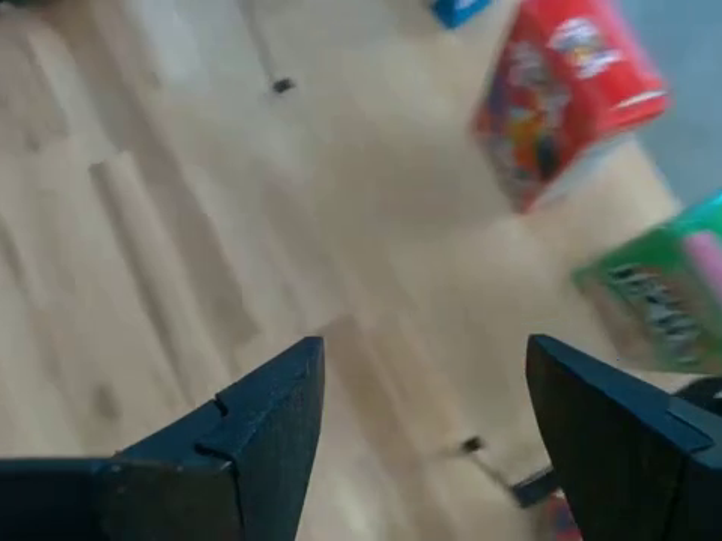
Tell me how far the end effector's fingertips are from the pink-red box located at (566, 98). (Unit: m) Number only. Answer: 0.167
